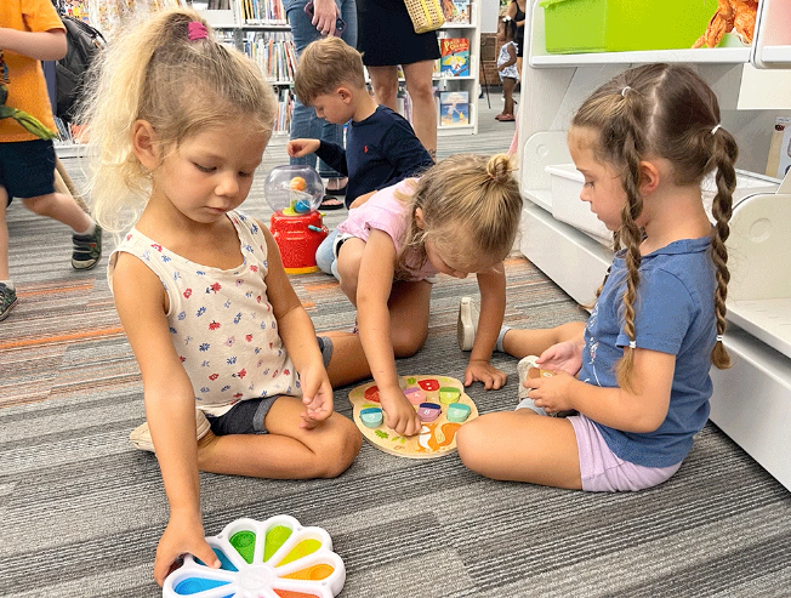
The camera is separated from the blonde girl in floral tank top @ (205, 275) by 1.4 meters.
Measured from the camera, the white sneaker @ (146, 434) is 1.5 meters away.
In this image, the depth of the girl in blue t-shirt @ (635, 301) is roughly 1.3 meters.
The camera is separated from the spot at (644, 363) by 1.3 meters.
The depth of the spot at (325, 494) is 1.5 meters.
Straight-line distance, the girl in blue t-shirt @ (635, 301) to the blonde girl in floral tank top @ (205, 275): 0.7 meters.
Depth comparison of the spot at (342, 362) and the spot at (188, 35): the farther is the spot at (342, 362).
